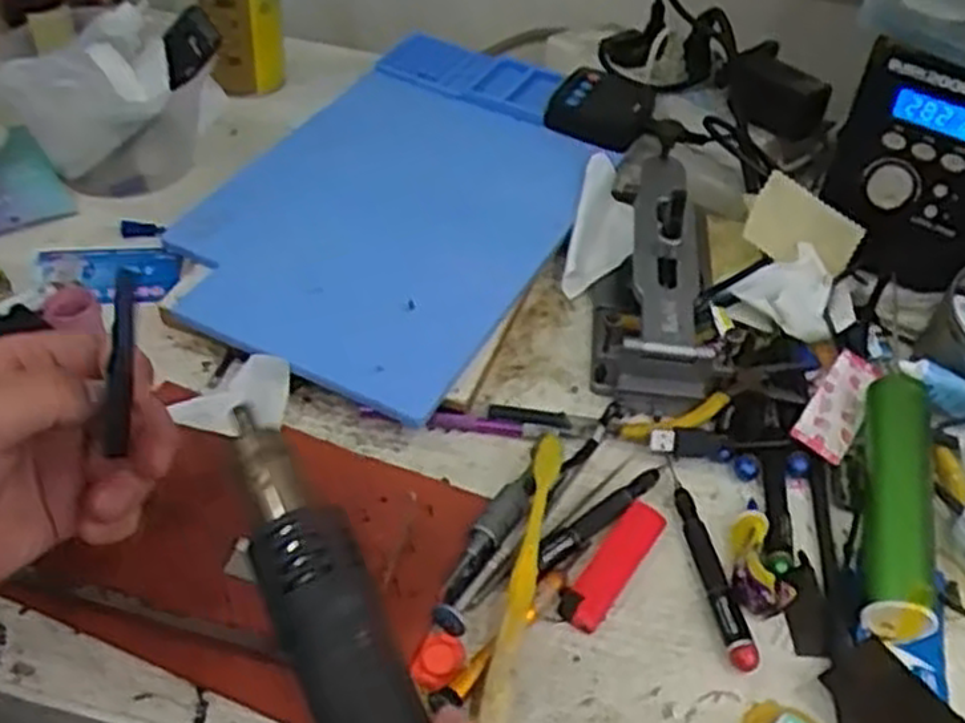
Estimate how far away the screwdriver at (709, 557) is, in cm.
49.6
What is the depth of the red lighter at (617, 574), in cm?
49.4
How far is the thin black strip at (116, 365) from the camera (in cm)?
39.1
